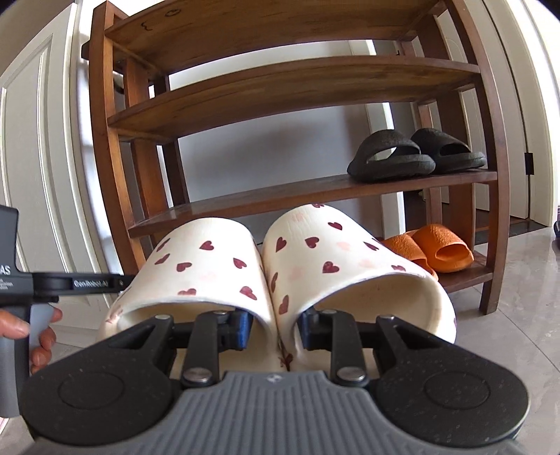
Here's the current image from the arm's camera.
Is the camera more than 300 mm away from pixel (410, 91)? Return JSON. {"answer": true}
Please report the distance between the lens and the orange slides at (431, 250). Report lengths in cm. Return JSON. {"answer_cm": 42.2}
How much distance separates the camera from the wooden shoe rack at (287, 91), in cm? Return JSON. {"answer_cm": 38.7}
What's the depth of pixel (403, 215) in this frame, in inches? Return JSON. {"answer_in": 26.6}
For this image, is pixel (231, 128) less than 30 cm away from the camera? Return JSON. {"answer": false}
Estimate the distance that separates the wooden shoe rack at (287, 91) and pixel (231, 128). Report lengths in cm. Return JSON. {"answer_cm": 30.9}
